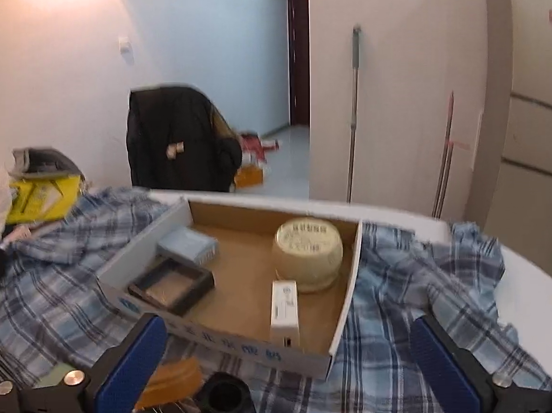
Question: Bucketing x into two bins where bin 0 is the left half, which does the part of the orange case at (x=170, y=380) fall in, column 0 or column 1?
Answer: column 0

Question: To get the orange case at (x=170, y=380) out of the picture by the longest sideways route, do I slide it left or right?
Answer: right

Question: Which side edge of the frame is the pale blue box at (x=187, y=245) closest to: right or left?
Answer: left

